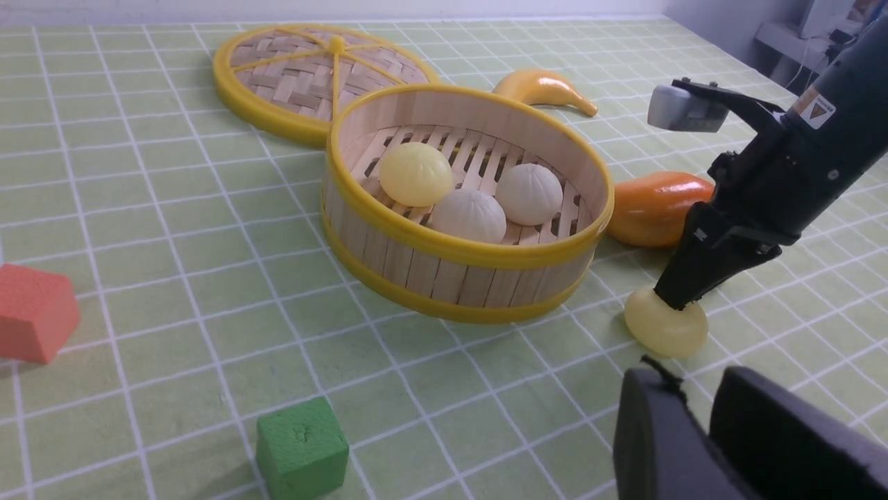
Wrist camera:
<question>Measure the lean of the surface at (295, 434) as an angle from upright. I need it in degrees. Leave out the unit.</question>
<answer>89</answer>
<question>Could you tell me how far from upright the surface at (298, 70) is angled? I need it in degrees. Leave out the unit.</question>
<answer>81</answer>
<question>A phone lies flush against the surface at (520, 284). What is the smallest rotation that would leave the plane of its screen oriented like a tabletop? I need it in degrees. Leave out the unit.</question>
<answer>89</answer>
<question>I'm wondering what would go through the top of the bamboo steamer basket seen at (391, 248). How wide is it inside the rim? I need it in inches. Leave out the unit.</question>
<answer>8.5</answer>
